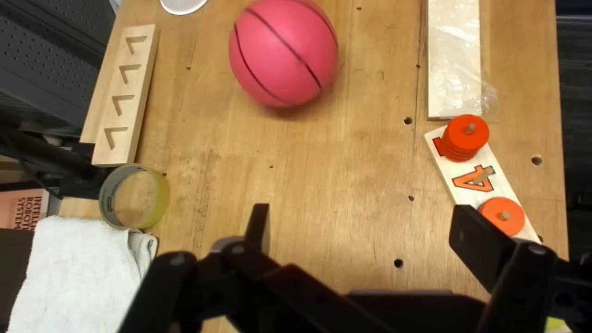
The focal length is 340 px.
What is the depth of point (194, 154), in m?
0.435
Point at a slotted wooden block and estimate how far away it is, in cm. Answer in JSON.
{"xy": [116, 144], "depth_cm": 44.4}
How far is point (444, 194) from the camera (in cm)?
35.7
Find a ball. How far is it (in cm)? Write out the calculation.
Pixel: (282, 44)
Edges: (229, 53), (337, 53)
Apparent size = 337 - 229 = 108 px
True size ≈ 10.9 cm
Depth = focal length · true size / apparent size = 340 · 10.9 / 108 = 34.3 cm
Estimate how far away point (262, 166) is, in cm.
41.0
